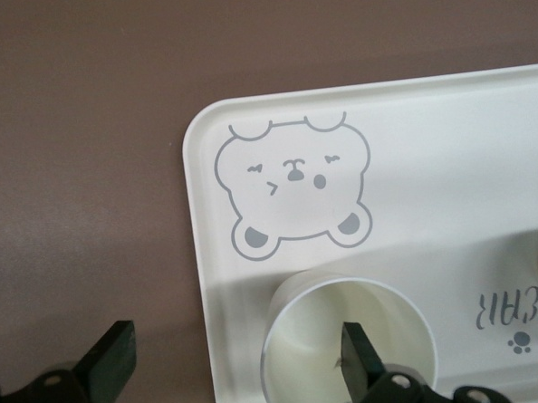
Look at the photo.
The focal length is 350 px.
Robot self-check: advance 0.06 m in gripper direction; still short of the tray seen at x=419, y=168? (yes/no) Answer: yes
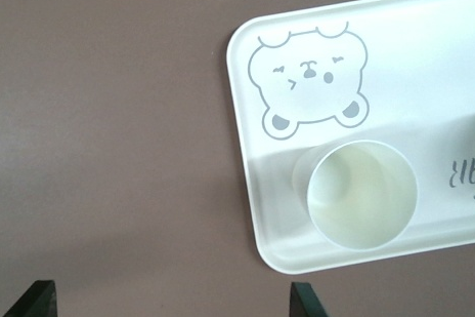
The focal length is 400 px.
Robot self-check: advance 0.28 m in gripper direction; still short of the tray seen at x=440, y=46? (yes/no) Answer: no
